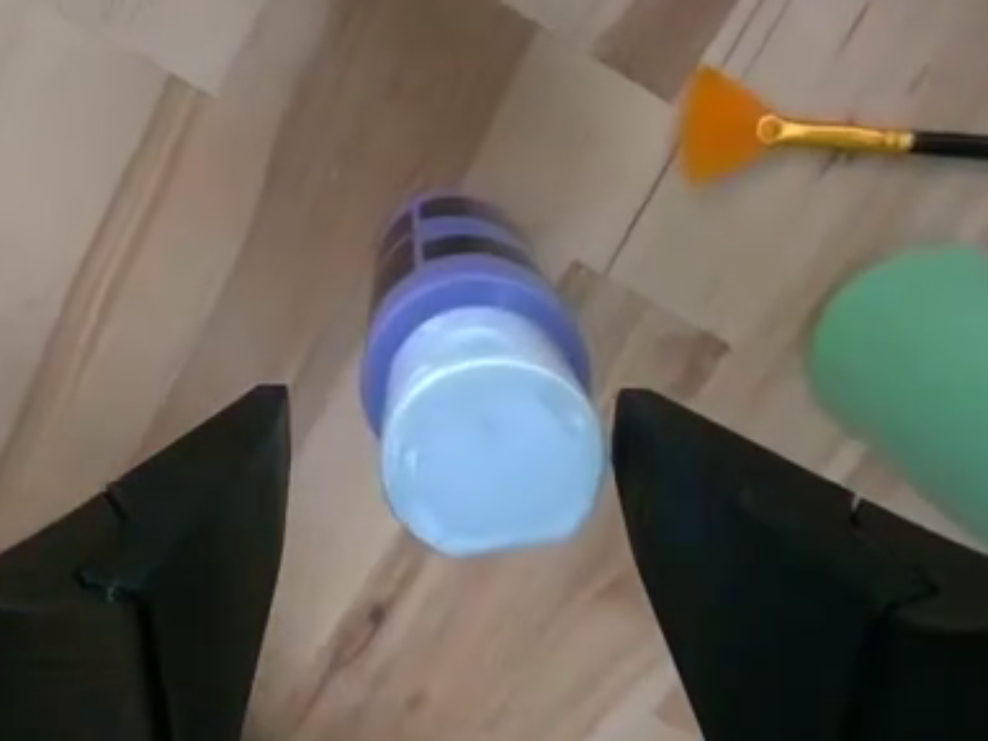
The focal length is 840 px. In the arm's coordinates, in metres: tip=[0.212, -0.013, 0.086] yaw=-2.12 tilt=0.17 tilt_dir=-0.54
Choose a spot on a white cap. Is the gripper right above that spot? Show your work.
White cap: pixel (490, 420)
Going straight down, the gripper lands at: (450, 437)
Offset right in the image: about 0.004 m
Offset up in the image: about 0.006 m
Image right, in the arm's axes = (cos(yaw), sin(yaw)) = (cos(-2.12), sin(-2.12)) = (-0.522, -0.853)
Image up, in the arm's axes = (-sin(yaw), cos(yaw)) = (0.853, -0.522)
Move = offset right * image right + offset up * image up = 0.004 * (-0.522, -0.853) + 0.006 * (0.853, -0.522) = (0.003, -0.007) m
Goal = tip + move = (0.212, -0.013) + (0.003, -0.007) = (0.215, -0.020) m
Distance to move = sqrt(0.003^2 + (-0.007)^2) = 0.008 m
Lined up (within 0.02 m)? 0.008 < 0.02, so yes
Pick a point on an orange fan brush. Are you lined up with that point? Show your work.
Orange fan brush: pixel (780, 132)
Going straight down, the gripper lands at: (450, 437)
Offset right in the image: about 0.079 m
Offset up in the image: about 0.040 m
Image right, in the arm's axes = (cos(yaw), sin(yaw)) = (cos(-2.12), sin(-2.12)) = (-0.522, -0.853)
Image up, in the arm's axes = (-sin(yaw), cos(yaw)) = (0.853, -0.522)
Move = offset right * image right + offset up * image up = 0.079 * (-0.522, -0.853) + 0.040 * (0.853, -0.522) = (-0.007, -0.088) m
Goal = tip + move = (0.212, -0.013) + (-0.007, -0.088) = (0.205, -0.101) m
Distance to move = sqrt((-0.007)^2 + (-0.088)^2) = 0.088 m
Lined up (within 0.02 m)? 0.088 >= 0.02, so no
